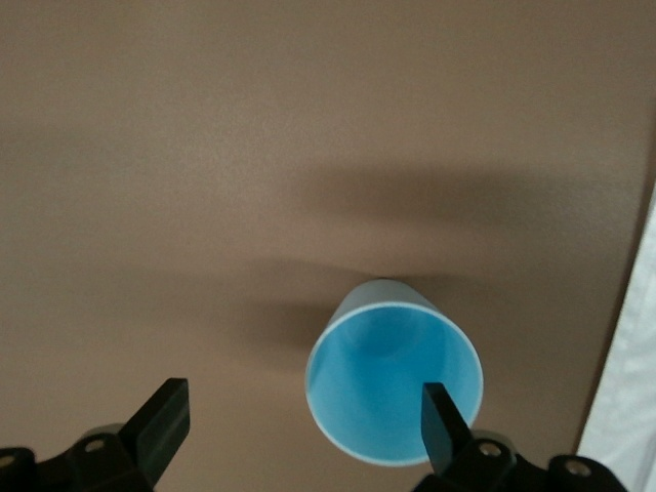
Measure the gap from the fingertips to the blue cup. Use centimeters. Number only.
10.3

